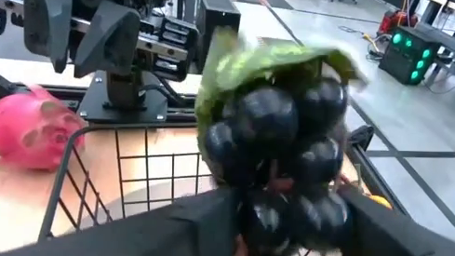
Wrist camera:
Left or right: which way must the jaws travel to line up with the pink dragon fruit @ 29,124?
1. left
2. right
1.
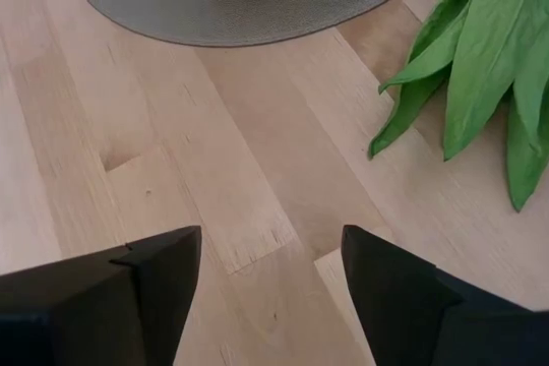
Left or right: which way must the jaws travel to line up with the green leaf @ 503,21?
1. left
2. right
2.
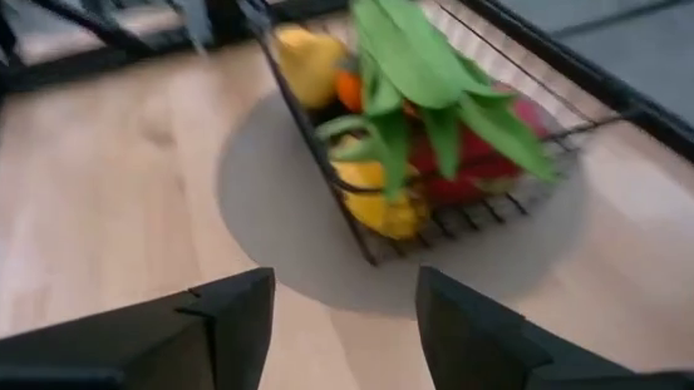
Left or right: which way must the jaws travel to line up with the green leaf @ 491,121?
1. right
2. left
1.
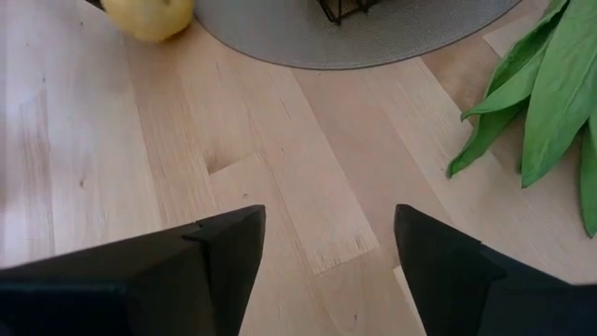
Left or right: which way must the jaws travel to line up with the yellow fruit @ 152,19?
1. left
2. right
1.
